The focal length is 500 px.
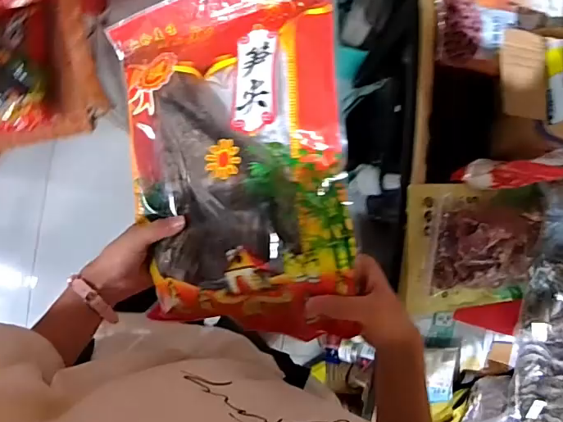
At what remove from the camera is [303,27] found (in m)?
0.444

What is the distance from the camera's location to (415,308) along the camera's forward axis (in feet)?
2.861

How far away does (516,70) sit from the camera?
0.692 m

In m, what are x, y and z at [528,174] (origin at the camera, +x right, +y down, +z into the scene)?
(0.414, -0.044, 0.768)

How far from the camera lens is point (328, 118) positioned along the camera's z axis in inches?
16.78

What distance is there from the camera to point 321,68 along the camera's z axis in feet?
1.418

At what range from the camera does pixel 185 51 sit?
50.1 cm

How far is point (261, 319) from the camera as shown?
17.57 inches

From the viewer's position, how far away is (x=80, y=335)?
47.5 centimetres

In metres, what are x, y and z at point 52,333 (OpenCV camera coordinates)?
(-0.226, 0.133, 0.463)

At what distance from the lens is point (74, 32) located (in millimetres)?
880
